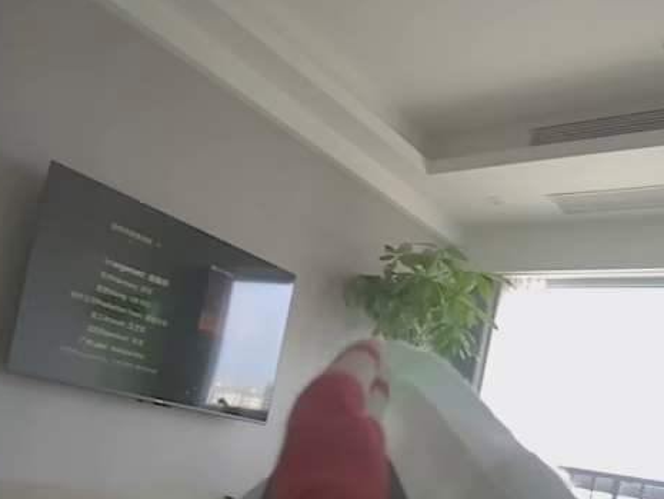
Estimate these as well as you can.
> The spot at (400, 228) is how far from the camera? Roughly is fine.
About 3.55 metres.
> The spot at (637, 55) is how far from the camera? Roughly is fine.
About 2.57 metres.
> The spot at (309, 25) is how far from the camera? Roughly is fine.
About 2.81 metres.
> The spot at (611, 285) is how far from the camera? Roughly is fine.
About 3.55 metres.
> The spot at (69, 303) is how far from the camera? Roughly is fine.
About 2.18 metres.
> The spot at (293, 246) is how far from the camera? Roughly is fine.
About 3.01 metres.
